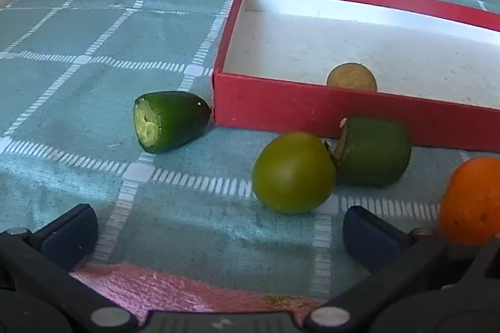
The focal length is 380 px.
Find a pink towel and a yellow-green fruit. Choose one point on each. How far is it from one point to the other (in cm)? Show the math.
Pink towel: pixel (159, 293), depth: about 11.3 cm
Yellow-green fruit: pixel (293, 171), depth: about 14.4 cm
Gap across the image: about 6.1 cm
Depth gap = 14.4 - 11.3 = 3.1 cm
Total distance = sqrt(gap across the image^2 + depth gap^2) = sqrt(6.1^2 + 3.1^2) = 6.8 cm
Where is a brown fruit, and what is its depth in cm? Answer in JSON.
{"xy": [349, 76], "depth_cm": 20.2}
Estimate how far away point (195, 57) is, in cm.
27.5
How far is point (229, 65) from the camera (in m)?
0.257
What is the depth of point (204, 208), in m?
0.160
